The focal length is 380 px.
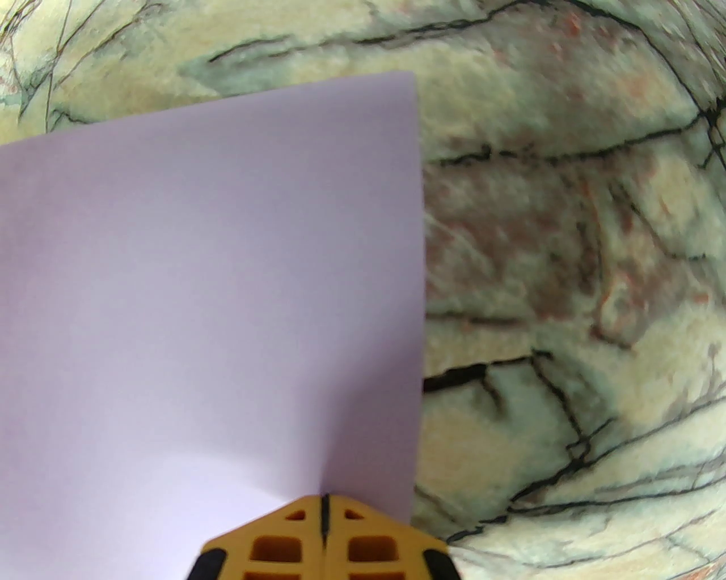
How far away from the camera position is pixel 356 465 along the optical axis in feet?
0.28

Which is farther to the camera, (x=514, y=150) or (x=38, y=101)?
(x=38, y=101)

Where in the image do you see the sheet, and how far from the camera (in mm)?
[199,284], 86 mm

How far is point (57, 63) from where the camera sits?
0.10 m

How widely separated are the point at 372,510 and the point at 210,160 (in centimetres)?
8.8

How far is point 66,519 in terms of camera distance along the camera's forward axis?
0.365 ft

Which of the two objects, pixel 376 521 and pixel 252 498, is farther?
pixel 252 498

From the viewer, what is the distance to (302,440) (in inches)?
3.42

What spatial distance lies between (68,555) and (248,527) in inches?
5.71

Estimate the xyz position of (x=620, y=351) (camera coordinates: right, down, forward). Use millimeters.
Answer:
(60, 12, 59)

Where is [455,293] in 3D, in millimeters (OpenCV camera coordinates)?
(24, 0, 70)

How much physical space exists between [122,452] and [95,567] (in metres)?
0.09

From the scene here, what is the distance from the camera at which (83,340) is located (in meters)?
0.10

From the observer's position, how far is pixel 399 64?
0.06m

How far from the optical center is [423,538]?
62 millimetres

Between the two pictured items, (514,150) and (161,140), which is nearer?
(514,150)

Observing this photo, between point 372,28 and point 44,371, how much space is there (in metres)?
0.15

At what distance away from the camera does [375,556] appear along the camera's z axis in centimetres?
6.9
